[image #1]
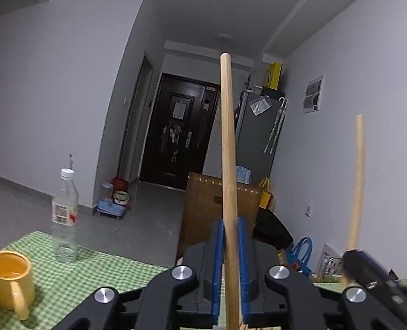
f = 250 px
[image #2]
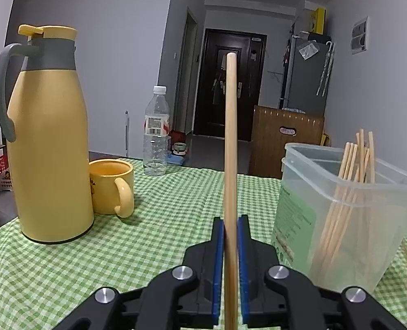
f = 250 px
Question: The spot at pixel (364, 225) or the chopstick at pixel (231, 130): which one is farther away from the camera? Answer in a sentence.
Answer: Checking the spot at pixel (364, 225) against the chopstick at pixel (231, 130), the farther from the camera turns out to be the spot at pixel (364, 225).

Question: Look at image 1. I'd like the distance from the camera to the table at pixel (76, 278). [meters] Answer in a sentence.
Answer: From the lens, the table at pixel (76, 278) is about 0.47 metres away.

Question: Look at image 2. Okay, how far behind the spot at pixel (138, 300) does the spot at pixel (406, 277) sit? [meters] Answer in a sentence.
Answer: How much farther the spot at pixel (406, 277) is than the spot at pixel (138, 300) from the camera: 0.21 metres.

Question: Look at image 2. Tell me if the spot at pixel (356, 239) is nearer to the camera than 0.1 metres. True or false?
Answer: False

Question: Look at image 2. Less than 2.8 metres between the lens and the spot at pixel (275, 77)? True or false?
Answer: False

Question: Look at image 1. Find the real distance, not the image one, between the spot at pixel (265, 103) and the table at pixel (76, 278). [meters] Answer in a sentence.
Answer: As the crow flies, the spot at pixel (265, 103) to the table at pixel (76, 278) is 2.93 metres.

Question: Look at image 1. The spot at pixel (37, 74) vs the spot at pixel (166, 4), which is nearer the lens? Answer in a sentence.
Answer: Comparing the spot at pixel (37, 74) with the spot at pixel (166, 4), the nearer to the camera is the spot at pixel (37, 74).

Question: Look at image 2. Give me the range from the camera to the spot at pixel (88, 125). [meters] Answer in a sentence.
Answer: From the lens, the spot at pixel (88, 125) is about 2.86 metres away.

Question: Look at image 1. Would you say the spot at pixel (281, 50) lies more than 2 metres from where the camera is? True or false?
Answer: True

